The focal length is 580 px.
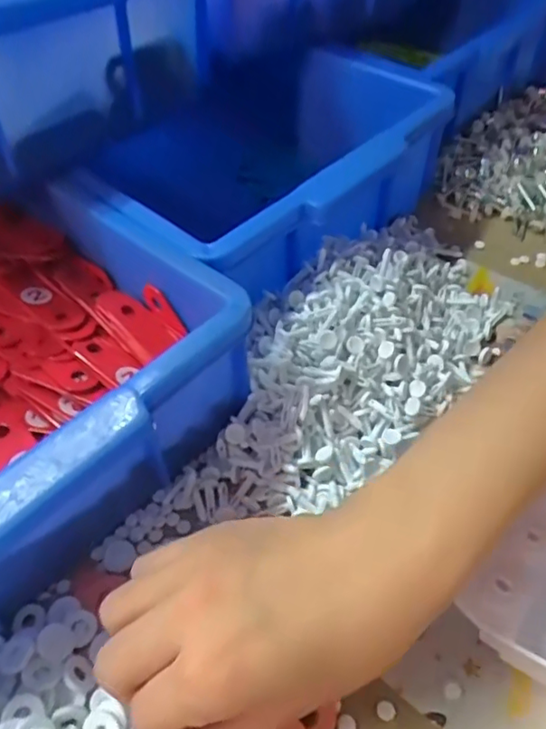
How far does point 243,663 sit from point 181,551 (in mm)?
55

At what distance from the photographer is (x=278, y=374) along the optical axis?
1.040ft

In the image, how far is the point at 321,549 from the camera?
199 millimetres

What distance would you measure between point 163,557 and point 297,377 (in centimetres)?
13.2

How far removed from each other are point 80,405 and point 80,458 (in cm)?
10.3

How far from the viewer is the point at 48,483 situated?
21.2 cm

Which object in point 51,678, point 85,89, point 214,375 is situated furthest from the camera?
point 85,89

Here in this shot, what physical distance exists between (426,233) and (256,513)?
0.262m

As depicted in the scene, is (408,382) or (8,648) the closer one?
(8,648)

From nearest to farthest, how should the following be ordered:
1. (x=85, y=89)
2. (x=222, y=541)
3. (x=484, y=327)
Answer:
(x=222, y=541), (x=85, y=89), (x=484, y=327)

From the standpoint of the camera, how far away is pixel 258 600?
0.609ft

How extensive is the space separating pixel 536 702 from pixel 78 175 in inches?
13.93

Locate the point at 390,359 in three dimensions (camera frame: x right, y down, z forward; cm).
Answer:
(6.7, -0.3, 33.2)

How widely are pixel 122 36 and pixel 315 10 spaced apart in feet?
0.565

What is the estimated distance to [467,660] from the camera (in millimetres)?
256

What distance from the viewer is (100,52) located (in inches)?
12.85

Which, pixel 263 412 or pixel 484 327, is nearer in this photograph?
pixel 263 412

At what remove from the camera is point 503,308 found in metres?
0.392

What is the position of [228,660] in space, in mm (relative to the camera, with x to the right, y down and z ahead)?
(-14, 90, 177)

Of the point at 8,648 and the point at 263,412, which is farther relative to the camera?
the point at 263,412

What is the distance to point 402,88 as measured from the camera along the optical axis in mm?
429

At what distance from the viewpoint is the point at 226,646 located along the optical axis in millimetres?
179

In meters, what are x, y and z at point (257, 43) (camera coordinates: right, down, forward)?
(-0.012, -0.235, 0.424)
